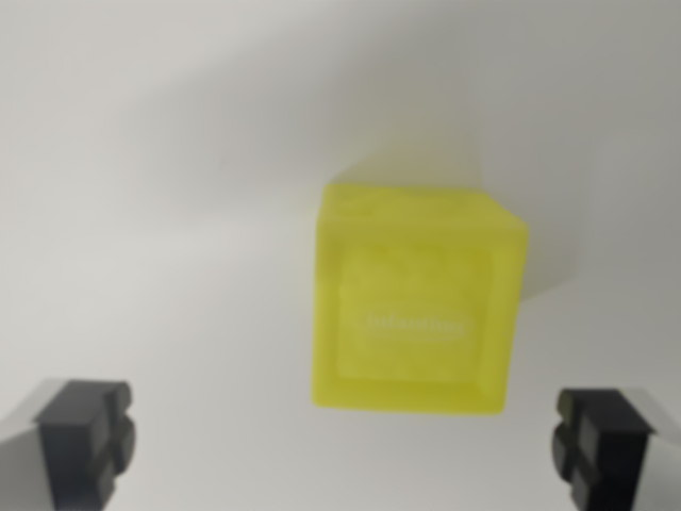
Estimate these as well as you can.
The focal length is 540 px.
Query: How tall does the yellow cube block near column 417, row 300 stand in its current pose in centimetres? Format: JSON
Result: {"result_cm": 5.7}
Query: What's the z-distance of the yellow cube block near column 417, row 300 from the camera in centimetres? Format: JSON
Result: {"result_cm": 13.7}
